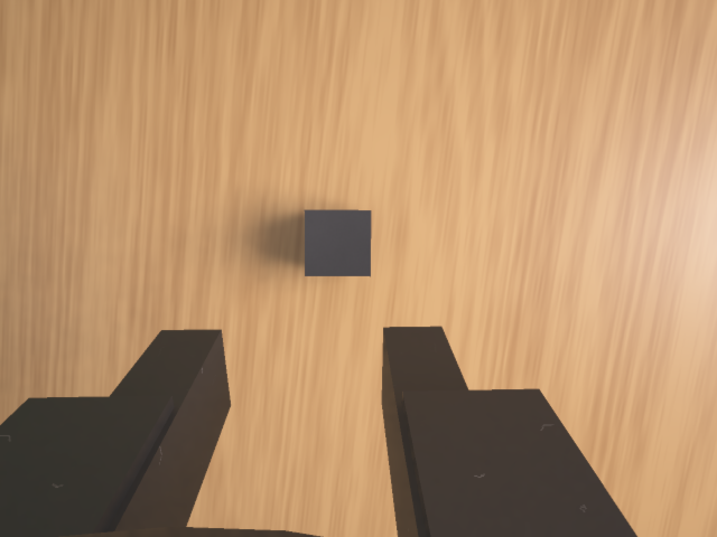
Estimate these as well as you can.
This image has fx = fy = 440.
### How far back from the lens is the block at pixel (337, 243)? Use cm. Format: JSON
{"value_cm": 18.6}

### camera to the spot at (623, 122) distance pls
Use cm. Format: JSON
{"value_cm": 20.4}

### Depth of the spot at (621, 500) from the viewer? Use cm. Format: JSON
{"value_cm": 22.4}

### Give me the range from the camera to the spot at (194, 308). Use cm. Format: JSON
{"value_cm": 21.9}

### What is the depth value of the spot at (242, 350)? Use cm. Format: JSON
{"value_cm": 22.1}

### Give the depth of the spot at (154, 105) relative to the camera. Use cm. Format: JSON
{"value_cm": 20.9}

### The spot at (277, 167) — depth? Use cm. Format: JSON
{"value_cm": 21.0}

